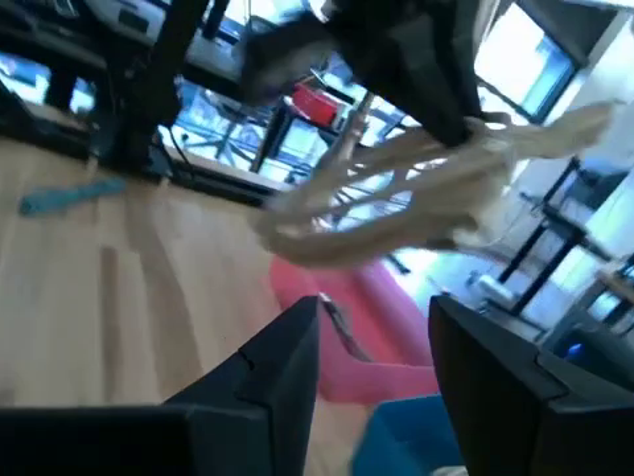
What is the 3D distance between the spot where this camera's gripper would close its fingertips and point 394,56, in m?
0.149

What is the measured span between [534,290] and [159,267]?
11.422ft

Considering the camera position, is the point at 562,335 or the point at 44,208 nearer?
the point at 44,208

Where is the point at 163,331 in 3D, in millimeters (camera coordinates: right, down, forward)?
(-153, 93, 435)

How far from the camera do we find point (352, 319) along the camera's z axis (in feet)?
2.073

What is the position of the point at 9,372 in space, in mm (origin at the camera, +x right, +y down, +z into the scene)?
(-227, 99, 327)

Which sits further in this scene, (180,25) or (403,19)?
(180,25)

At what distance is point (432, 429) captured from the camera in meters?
0.464

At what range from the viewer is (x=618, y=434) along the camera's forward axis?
0.042 m

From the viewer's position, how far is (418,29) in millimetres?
208

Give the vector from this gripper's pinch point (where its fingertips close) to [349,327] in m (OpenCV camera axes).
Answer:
(0.027, 0.099, 0.457)

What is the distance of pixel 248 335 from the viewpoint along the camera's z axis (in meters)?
0.494

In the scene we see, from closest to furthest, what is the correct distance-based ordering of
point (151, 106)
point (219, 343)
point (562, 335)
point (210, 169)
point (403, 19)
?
point (403, 19) < point (219, 343) < point (151, 106) < point (210, 169) < point (562, 335)

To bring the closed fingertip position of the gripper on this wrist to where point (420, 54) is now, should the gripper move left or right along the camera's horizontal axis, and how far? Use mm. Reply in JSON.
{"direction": "right", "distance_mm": 35}

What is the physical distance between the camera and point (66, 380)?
0.342 metres

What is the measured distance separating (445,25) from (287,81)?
0.298 ft

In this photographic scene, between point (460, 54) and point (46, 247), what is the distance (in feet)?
1.450

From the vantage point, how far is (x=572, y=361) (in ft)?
8.585

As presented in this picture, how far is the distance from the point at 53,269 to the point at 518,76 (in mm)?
4923

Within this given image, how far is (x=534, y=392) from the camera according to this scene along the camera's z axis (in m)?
0.059

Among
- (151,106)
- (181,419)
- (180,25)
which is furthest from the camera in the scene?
(151,106)

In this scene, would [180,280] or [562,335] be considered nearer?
[180,280]

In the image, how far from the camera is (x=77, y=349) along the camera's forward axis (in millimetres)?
371

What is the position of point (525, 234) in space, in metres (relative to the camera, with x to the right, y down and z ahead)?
(1.907, -0.030, 3.807)

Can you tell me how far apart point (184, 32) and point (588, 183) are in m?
3.346

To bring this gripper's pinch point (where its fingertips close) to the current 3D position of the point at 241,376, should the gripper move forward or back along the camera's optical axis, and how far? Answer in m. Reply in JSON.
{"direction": "back", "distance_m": 0.042}

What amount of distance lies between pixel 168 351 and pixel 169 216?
27.2cm
